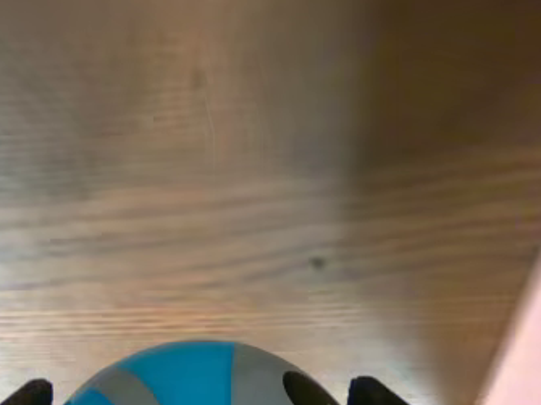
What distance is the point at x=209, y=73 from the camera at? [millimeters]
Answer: About 123 mm.
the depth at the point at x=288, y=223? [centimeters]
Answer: It's 15 cm away.
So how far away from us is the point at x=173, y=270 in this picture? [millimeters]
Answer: About 151 mm from the camera.
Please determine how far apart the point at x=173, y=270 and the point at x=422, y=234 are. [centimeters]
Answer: roughly 7 cm
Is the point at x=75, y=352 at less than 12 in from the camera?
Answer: yes
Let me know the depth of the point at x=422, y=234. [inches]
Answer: Approximately 6 in.
